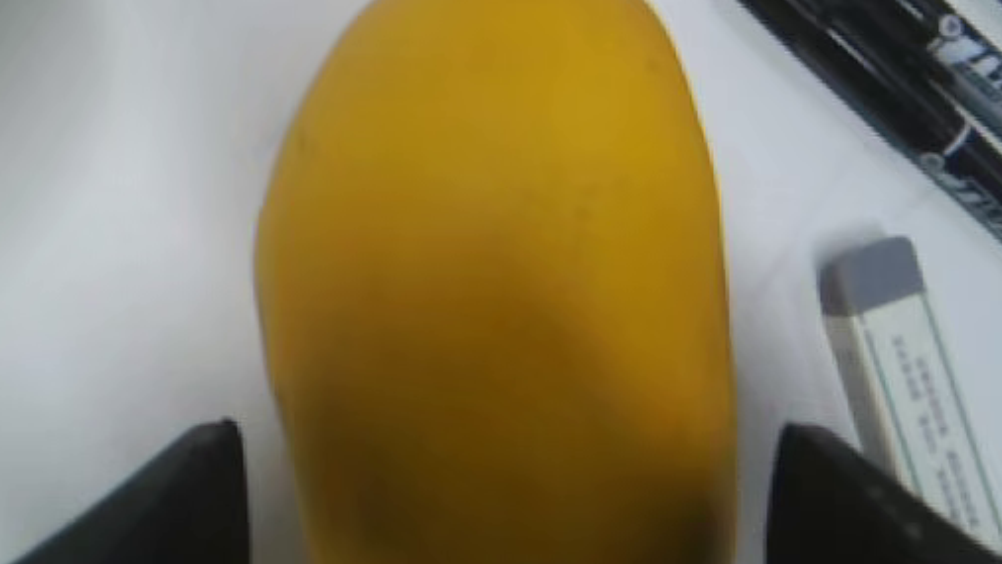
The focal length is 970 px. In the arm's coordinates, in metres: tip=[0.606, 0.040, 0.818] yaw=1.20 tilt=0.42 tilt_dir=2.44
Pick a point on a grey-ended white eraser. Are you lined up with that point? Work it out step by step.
Grey-ended white eraser: pixel (894, 367)
Where the gripper would land: (506, 520)
Error right in the picture ≈ 0.069 m
Error up in the picture ≈ 0.015 m
Picture right, in the arm's axes = (cos(yaw), sin(yaw)) = (cos(1.20), sin(1.20)) = (0.362, 0.932)
Picture up, in the arm's axes = (-sin(yaw), cos(yaw)) = (-0.932, 0.362)
Move = error right * picture right + error up * picture up = 0.069 * (0.362, 0.932) + 0.015 * (-0.932, 0.362) = (0.011, 0.070) m
New position = tip + move = (0.606, 0.040) + (0.011, 0.070) = (0.617, 0.110) m
Length of the move = sqrt(0.011^2 + 0.070^2) = 0.071 m
Lined up (within 0.02 m)? 0.071 >= 0.02, so no
